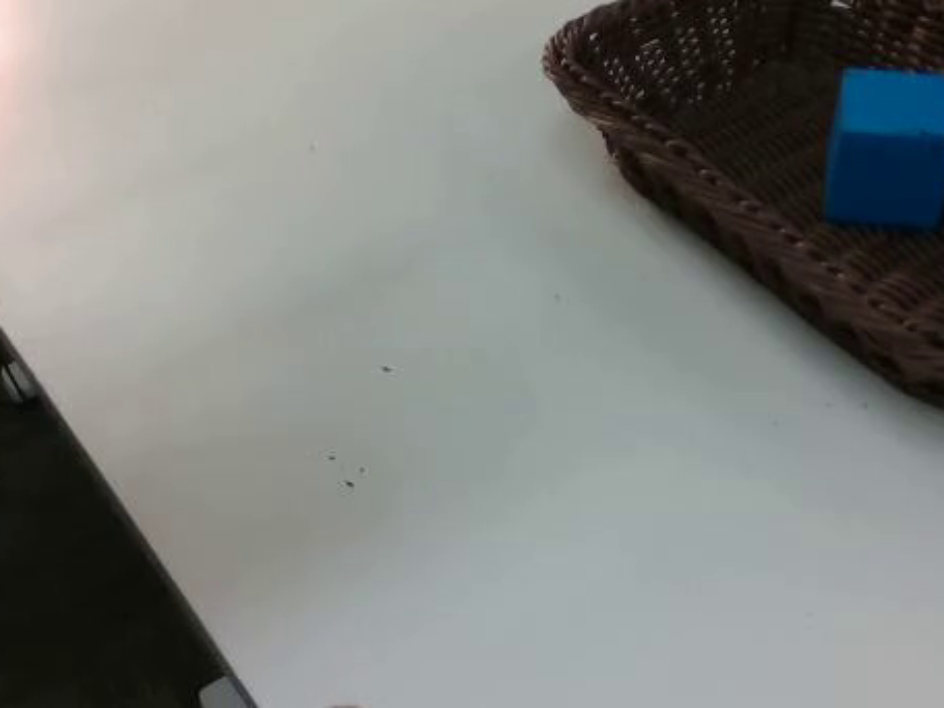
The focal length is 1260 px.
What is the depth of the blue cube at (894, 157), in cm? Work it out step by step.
Actual size ≈ 7.0 cm
Endpoints: (889, 229), (900, 72)
Size in the image = √((900 − 889)² + (229 − 72)²) = 157 px
Distance from the camera = focal length × actual size ÷ size in the image = 1260 × 7.0 ÷ 157 = 56.2 cm
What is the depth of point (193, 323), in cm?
60.1
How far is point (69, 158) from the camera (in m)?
0.702
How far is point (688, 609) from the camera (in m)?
0.470
